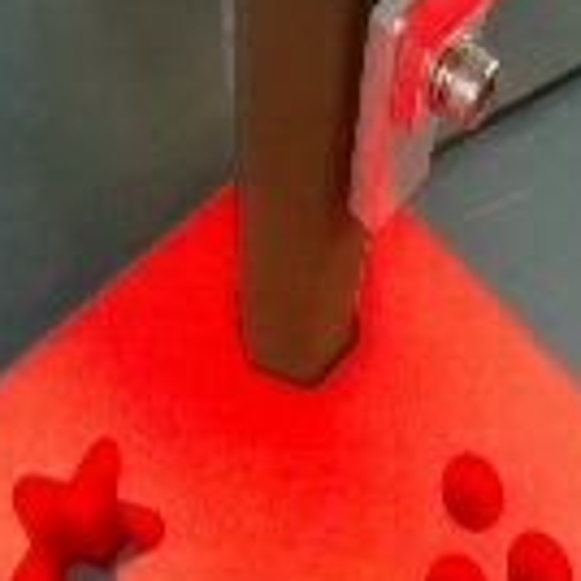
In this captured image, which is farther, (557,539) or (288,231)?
(557,539)

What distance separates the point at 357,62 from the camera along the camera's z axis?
0.374 ft

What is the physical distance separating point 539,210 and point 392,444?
13.5 cm

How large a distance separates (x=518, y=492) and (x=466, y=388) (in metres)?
0.024

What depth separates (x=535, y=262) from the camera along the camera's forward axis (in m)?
0.261

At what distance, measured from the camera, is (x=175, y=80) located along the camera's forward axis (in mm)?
232

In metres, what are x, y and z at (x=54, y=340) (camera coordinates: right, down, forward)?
(-0.064, 0.010, 0.184)

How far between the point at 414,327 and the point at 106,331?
0.278 feet

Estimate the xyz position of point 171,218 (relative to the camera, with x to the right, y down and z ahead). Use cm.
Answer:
(-4.2, -1.9, 23.8)

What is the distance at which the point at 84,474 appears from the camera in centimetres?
17.2

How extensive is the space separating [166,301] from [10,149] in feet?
0.230

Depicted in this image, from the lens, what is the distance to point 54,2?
0.703ft

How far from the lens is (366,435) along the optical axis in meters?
0.174

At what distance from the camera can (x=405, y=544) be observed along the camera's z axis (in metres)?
0.162

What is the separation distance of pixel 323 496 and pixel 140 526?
1.80 inches

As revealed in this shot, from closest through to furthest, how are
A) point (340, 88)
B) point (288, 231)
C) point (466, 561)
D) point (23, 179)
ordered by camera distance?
1. point (340, 88)
2. point (288, 231)
3. point (466, 561)
4. point (23, 179)

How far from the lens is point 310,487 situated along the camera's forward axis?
168 millimetres

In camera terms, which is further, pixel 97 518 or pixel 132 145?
pixel 132 145

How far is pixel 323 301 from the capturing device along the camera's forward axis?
0.153m

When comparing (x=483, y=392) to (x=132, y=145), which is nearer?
(x=483, y=392)

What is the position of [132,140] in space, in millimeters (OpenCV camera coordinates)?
(-54, -38, 229)

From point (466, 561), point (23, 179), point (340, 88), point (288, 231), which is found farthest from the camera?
point (23, 179)

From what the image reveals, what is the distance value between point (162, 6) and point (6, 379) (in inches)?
4.21
